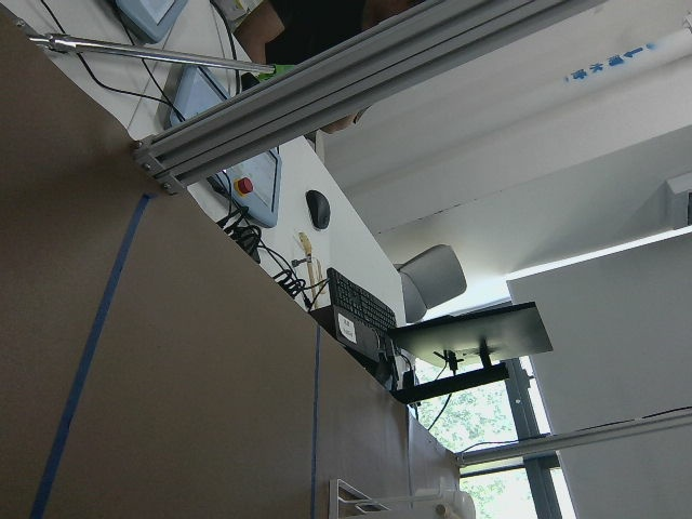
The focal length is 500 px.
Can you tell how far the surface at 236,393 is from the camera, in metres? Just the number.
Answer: 0.610
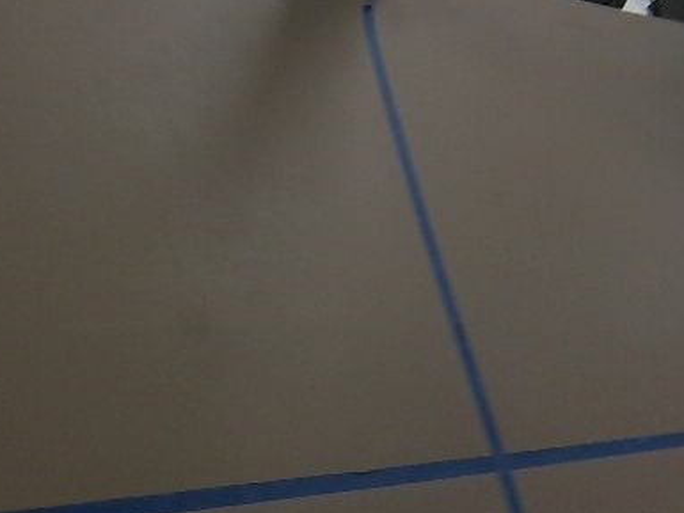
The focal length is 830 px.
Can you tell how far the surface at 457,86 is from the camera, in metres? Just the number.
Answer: 0.696
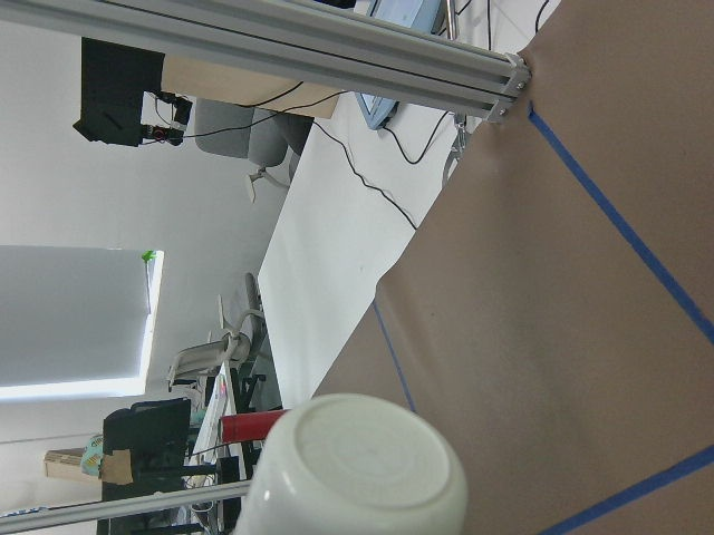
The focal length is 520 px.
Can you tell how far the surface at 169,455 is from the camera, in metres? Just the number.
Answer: 2.104
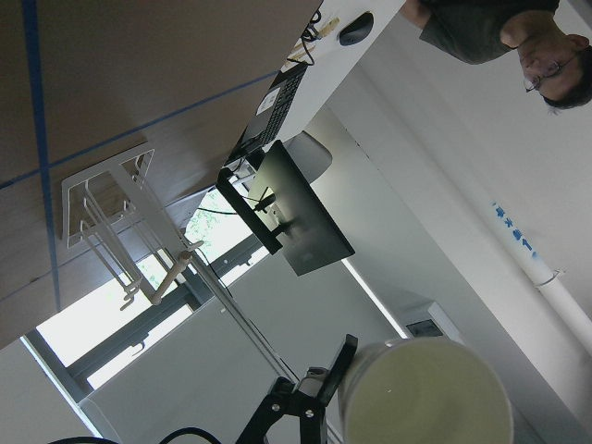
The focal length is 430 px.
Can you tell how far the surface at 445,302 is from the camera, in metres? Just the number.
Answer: 2.533
